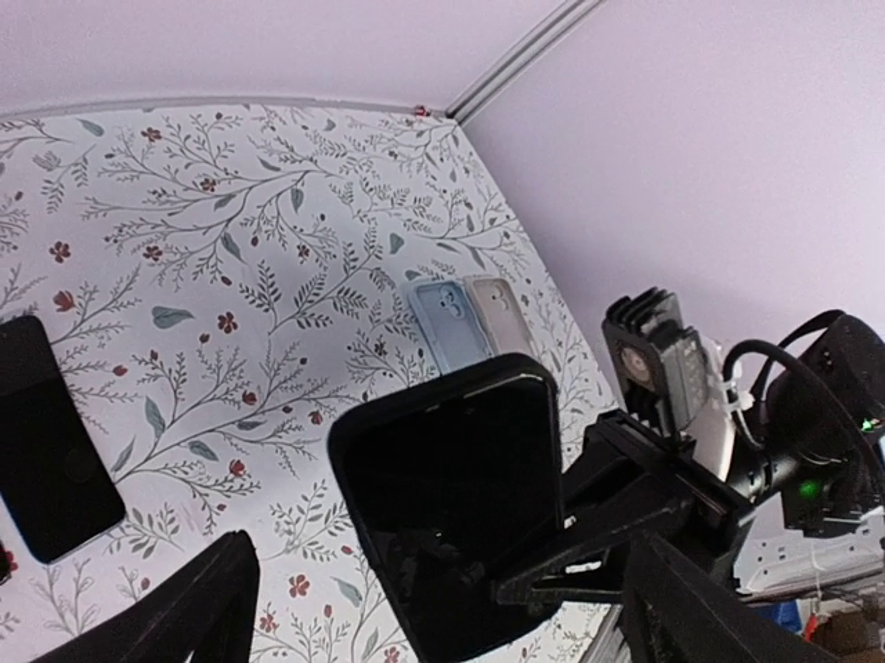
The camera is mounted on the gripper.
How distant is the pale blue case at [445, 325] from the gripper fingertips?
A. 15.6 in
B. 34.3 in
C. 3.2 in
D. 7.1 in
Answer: A
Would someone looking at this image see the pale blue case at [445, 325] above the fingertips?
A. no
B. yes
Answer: B
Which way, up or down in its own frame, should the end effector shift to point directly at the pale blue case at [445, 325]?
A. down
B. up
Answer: A
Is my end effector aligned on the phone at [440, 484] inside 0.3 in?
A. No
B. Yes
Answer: A
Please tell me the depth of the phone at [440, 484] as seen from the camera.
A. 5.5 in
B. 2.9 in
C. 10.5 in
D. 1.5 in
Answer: A
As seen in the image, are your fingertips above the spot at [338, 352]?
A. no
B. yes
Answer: A
